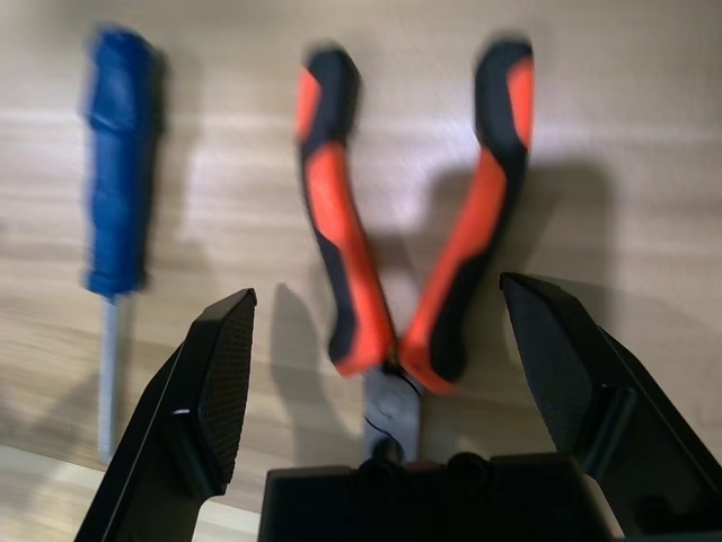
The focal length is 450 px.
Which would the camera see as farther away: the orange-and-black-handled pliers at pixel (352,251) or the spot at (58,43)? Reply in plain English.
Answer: Ranking the orange-and-black-handled pliers at pixel (352,251) and the spot at (58,43) by depth, the farther comes out as the spot at (58,43).
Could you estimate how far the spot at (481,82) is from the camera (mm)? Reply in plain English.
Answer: Relative to the camera, the spot at (481,82) sits at a depth of 134 millimetres.
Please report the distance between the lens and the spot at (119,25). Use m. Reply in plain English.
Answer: Along the camera's viewing axis, the spot at (119,25) is 0.167 metres out.
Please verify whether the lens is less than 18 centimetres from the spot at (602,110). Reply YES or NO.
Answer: YES
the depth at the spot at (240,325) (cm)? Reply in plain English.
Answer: The spot at (240,325) appears at a camera distance of 11.5 centimetres.
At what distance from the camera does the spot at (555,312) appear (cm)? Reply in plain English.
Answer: Relative to the camera, the spot at (555,312) sits at a depth of 10.0 centimetres.
